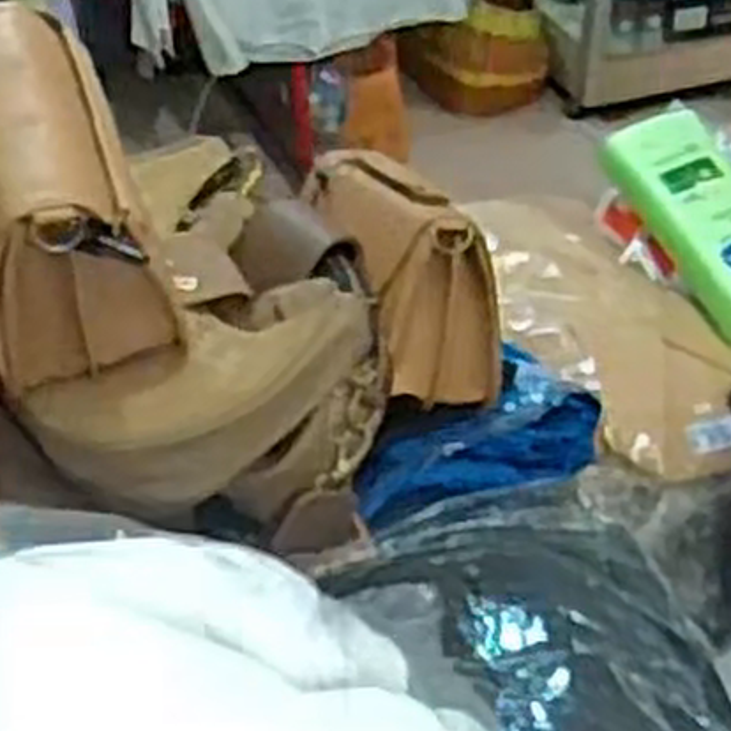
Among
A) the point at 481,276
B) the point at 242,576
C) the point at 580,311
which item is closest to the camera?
the point at 242,576

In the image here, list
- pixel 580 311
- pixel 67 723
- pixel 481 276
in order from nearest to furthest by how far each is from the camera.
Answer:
pixel 67 723, pixel 481 276, pixel 580 311

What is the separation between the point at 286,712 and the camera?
53.3 centimetres

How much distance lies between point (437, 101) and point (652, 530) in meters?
2.117

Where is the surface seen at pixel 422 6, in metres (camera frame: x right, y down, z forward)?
(0.102, -0.632, 2.471)

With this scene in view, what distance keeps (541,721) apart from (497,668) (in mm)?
35

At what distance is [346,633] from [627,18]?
2.474 meters

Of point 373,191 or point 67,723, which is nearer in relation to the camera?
point 67,723

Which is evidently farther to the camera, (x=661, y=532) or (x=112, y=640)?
(x=661, y=532)

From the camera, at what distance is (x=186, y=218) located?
84.2cm

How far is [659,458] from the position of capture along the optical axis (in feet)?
2.885

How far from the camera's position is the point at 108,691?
0.512 metres

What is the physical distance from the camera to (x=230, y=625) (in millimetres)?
555

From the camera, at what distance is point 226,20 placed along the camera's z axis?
2.352m

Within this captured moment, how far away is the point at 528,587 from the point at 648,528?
0.433ft

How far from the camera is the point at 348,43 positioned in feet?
8.037

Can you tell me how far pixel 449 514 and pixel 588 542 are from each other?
77 millimetres

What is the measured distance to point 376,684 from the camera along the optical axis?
0.565m

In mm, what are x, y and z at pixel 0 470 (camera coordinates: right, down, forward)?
(-189, 55, 728)

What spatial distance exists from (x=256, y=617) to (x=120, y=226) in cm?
19.3

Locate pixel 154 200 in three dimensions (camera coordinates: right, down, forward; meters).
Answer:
(-0.125, -0.098, 0.832)

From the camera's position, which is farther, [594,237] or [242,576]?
[594,237]

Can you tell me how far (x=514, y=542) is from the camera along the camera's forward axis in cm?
79.4
